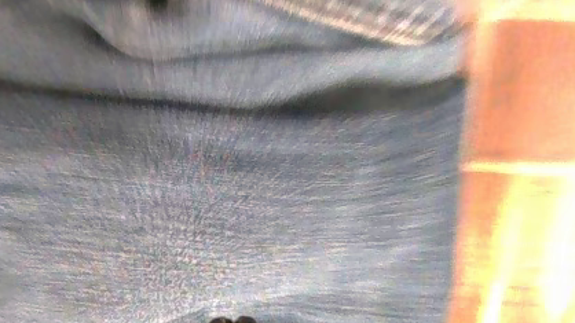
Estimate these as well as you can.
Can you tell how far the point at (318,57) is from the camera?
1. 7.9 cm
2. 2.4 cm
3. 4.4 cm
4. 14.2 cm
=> 4. 14.2 cm
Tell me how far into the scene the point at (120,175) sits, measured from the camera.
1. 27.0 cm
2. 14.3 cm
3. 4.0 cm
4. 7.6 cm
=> 2. 14.3 cm
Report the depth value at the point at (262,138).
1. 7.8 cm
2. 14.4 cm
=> 2. 14.4 cm
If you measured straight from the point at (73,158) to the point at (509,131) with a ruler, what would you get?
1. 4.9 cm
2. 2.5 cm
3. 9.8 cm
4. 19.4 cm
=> 4. 19.4 cm
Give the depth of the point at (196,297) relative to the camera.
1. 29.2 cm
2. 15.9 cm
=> 2. 15.9 cm
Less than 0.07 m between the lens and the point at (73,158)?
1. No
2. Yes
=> 1. No
